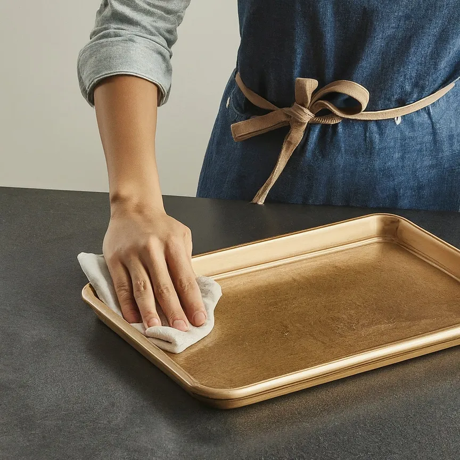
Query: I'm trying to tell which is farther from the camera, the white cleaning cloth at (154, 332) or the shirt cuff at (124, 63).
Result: shirt cuff
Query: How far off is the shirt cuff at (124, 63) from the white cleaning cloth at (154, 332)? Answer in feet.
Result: 1.4
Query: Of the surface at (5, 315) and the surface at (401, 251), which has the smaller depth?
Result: surface at (5, 315)
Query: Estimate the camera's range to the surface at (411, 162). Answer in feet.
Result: 4.7
